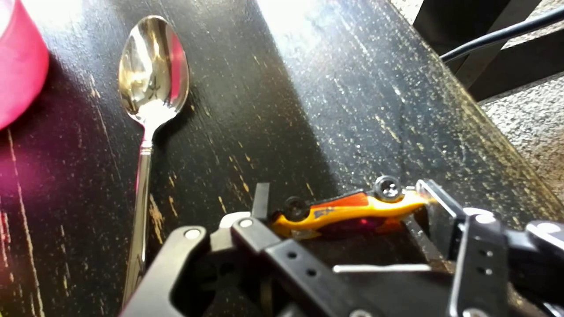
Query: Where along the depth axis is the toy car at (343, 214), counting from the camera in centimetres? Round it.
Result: 15
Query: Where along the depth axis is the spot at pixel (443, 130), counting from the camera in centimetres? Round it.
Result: 20
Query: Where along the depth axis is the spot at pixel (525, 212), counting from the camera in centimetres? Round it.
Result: 18
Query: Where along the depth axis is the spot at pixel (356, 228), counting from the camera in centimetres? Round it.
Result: 16
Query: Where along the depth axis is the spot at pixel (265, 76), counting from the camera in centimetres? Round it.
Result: 21
